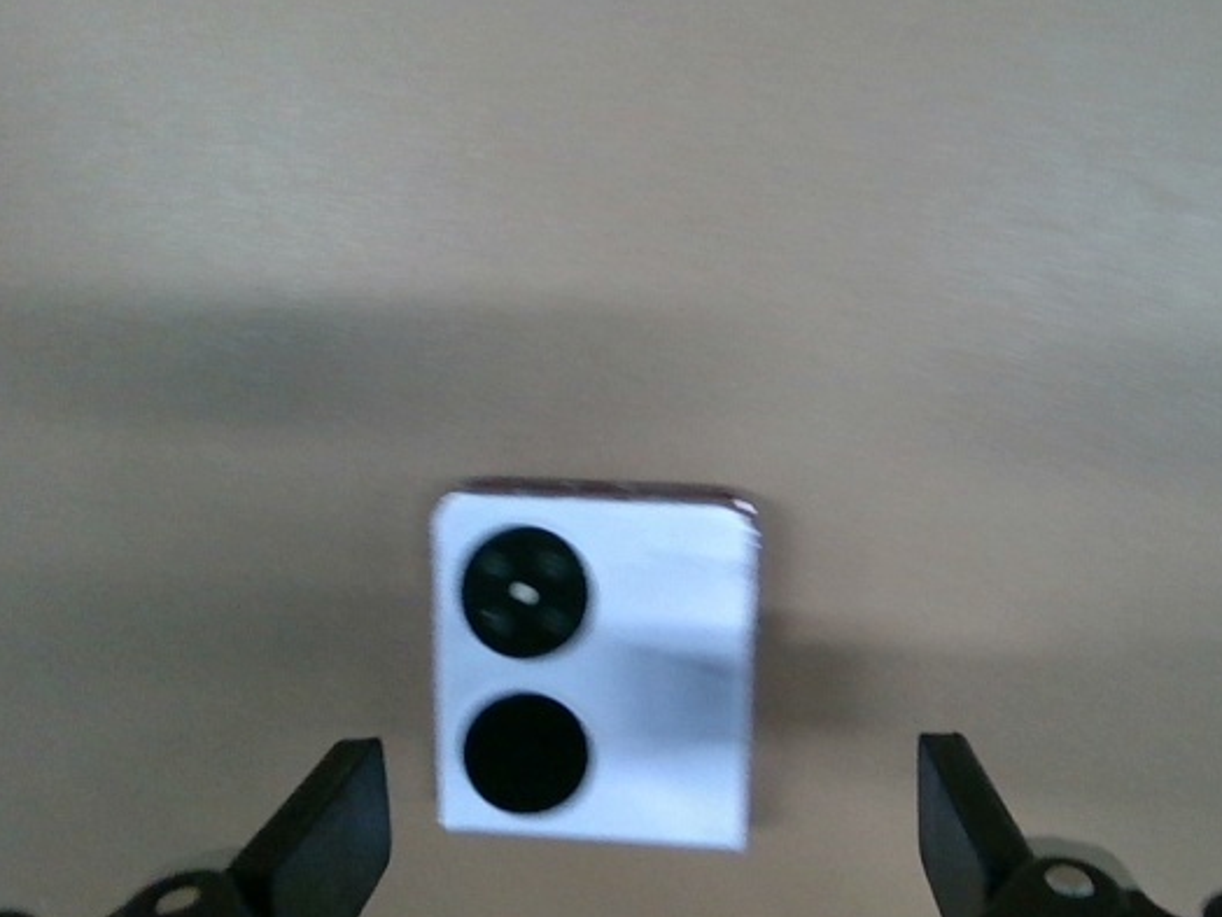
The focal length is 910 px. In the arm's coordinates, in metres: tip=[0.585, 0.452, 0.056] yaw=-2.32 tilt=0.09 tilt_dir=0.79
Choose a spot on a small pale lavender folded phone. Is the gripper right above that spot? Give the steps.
Small pale lavender folded phone: pixel (595, 666)
Spot straight below the gripper: (681, 660)
Error right in the picture ≈ -0.020 m
Error up in the picture ≈ -0.001 m
Picture right, in the arm's axes = (cos(yaw), sin(yaw)) = (cos(-2.32), sin(-2.32)) = (-0.681, -0.732)
Picture up, in the arm's axes = (-sin(yaw), cos(yaw)) = (0.732, -0.681)
Move = error right × picture right + error up × picture up = -0.020 × (-0.681, -0.732) + (-0.001) × (0.732, -0.681) = (0.013, 0.015) m
Target = tip + move = (0.585, 0.452) + (0.013, 0.015) = (0.598, 0.467) m
Distance to move = √(0.013² + 0.015²) = 0.01985 m
Lined up (within 0.02 m)? 0.01985 < 0.02, so yes
